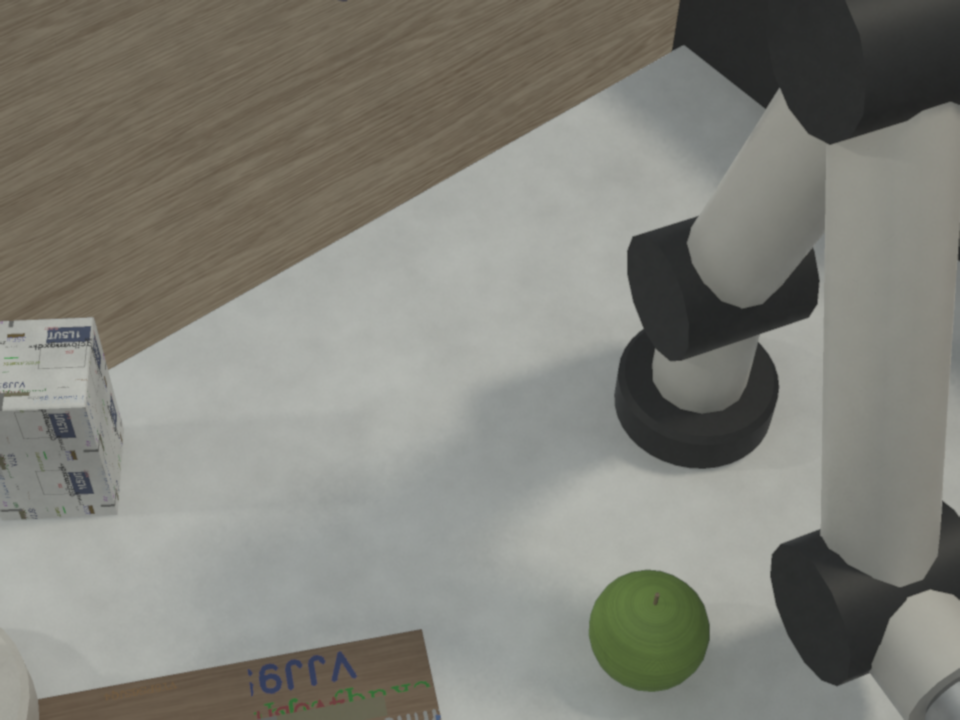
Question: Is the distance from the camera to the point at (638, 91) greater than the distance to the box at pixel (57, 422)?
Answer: Yes

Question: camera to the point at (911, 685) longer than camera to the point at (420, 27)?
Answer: No

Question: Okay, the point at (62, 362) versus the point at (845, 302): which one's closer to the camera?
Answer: The point at (845, 302)

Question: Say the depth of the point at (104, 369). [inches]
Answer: 37.9 in

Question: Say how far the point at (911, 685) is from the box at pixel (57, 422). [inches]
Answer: 19.1 in

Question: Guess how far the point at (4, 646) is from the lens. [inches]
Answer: 35.0 in

